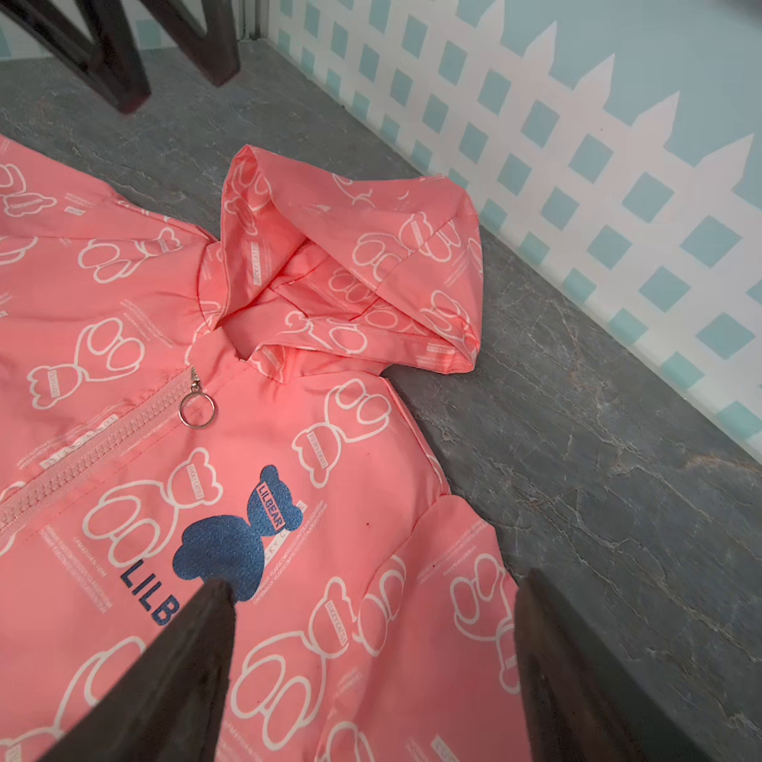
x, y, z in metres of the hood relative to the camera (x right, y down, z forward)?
(-0.021, -0.077, 0.341)
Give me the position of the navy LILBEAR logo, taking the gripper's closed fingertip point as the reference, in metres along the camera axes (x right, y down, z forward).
(-0.080, 0.038, 0.131)
